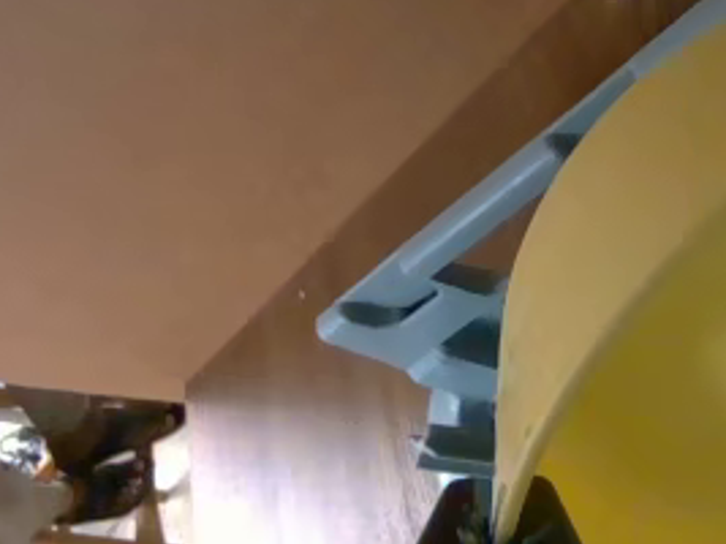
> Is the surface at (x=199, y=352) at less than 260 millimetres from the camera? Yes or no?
no
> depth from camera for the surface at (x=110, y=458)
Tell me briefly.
Around 1760 millimetres.
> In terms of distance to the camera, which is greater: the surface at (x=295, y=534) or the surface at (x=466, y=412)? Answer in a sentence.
The surface at (x=295, y=534) is the more distant one.
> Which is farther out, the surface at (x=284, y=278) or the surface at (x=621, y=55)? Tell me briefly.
Farther: the surface at (x=284, y=278)
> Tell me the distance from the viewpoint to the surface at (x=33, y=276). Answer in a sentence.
I'd estimate 473 millimetres.
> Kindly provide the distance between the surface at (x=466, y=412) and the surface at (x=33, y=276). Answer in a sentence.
My estimate is 278 millimetres.
